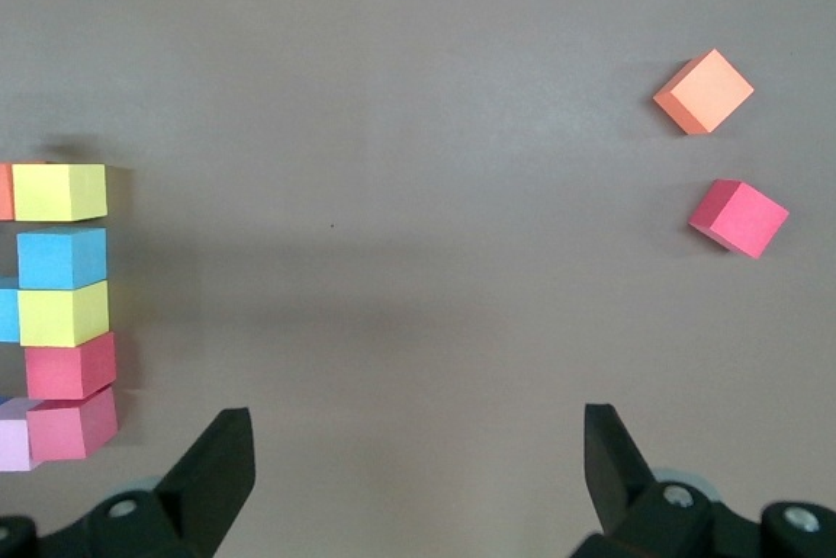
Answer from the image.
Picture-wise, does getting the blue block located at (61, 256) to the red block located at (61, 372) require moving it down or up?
down
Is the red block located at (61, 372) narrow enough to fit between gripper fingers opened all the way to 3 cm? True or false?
false
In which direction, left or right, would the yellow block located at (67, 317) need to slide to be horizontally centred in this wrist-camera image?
right
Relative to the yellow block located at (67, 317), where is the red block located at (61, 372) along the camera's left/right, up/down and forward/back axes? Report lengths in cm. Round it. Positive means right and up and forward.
-1, -6, +1
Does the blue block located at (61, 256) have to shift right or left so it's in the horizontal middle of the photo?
right
